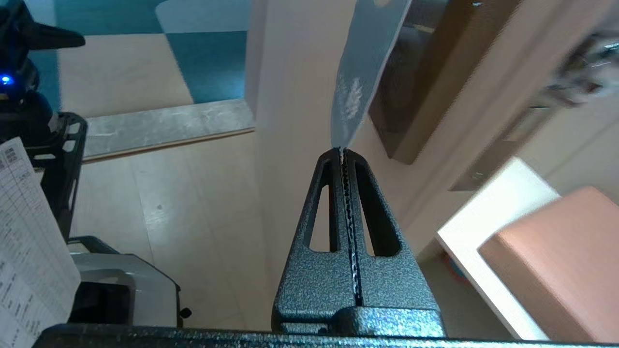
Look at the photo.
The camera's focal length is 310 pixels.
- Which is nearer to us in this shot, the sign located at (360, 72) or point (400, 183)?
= sign located at (360, 72)
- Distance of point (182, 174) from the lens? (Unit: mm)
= 1251
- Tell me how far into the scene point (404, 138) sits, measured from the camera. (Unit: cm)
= 24.3
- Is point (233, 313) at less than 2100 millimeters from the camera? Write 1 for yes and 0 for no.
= 1
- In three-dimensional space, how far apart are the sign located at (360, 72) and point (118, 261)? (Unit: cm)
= 79.6
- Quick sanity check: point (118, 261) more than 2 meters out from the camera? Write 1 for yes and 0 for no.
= 0
